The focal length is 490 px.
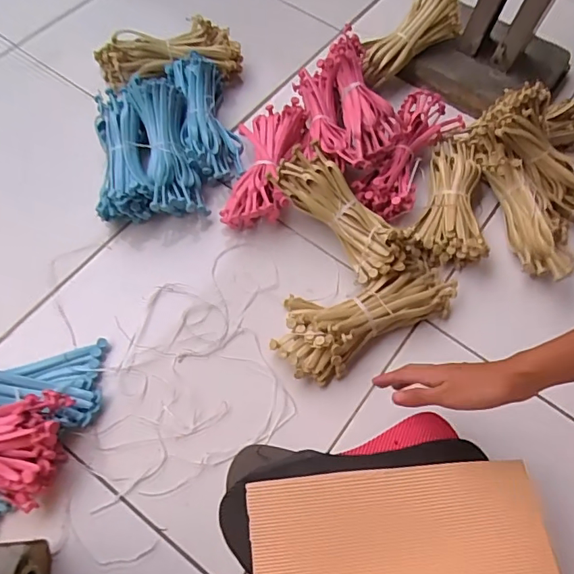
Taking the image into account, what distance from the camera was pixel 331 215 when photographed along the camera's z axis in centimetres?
65.3

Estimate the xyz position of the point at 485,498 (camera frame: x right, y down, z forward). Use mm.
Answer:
(186, 198, 459)

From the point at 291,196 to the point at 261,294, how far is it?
0.139 meters

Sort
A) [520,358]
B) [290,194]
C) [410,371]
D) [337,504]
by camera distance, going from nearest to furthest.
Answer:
[520,358], [337,504], [410,371], [290,194]

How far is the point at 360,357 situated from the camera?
626 millimetres

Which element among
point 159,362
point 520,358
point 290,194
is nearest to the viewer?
point 520,358

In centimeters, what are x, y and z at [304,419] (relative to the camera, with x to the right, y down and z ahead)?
(2.1, 15.8, 58.5)

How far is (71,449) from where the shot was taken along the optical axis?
0.547 meters

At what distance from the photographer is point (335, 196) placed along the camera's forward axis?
0.650 metres

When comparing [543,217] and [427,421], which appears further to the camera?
[543,217]

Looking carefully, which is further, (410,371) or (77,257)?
(77,257)

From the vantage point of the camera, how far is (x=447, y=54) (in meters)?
0.804

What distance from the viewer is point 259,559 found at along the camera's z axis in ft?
1.387

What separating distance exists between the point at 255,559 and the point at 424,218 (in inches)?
18.34

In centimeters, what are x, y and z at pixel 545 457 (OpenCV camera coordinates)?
(31.3, 20.6, 59.4)

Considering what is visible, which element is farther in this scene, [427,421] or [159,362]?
[159,362]

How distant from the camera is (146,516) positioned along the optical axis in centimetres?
52.8

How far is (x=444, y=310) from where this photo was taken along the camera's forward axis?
25.35 inches

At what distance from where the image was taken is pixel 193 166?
679 millimetres

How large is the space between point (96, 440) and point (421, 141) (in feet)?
1.925

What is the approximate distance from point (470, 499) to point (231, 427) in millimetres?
266

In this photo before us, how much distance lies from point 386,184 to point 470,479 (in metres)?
0.387

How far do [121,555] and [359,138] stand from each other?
1.874ft
